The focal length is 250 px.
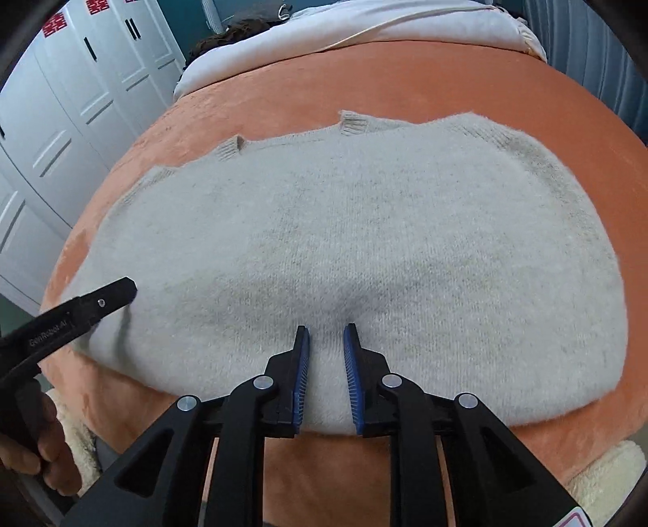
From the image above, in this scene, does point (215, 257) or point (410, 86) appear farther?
point (410, 86)

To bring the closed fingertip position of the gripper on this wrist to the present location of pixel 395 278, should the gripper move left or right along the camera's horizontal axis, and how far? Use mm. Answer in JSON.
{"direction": "right", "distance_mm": 34}

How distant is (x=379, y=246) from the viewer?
5.22 inches

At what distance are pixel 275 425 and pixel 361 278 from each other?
0.081 m

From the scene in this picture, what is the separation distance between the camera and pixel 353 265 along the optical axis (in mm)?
129

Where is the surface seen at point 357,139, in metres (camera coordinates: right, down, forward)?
(0.029, -0.121, 0.204)

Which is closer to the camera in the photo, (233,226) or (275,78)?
(233,226)

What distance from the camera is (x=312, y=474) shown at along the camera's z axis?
10.6 centimetres

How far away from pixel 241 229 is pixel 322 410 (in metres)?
0.124

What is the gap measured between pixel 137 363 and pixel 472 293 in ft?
0.690

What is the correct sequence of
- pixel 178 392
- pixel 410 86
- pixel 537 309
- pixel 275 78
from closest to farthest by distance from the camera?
pixel 537 309 < pixel 178 392 < pixel 410 86 < pixel 275 78

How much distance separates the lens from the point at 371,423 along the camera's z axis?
62 mm

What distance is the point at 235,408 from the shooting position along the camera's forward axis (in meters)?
0.062

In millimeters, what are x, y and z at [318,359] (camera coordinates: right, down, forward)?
(-3, 40, 111)

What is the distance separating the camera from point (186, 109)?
56.3 centimetres

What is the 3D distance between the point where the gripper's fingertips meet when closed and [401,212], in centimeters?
8.7

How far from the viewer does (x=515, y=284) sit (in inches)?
4.02

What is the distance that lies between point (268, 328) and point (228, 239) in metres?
0.073

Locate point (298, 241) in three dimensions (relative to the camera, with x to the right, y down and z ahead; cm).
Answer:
(-1.6, -1.8, 14.6)

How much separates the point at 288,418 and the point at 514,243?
142 millimetres

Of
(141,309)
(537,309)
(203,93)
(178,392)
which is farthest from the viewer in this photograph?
(203,93)

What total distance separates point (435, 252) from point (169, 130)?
0.687 meters

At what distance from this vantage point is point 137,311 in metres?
0.143

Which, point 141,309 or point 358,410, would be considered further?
point 141,309

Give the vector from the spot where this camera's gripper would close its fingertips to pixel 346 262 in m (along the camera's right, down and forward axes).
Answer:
(0.010, -0.042, 0.001)

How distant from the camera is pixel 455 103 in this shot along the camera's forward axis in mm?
259

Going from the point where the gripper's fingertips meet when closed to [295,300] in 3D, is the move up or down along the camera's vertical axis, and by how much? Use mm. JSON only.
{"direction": "up", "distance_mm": 23}
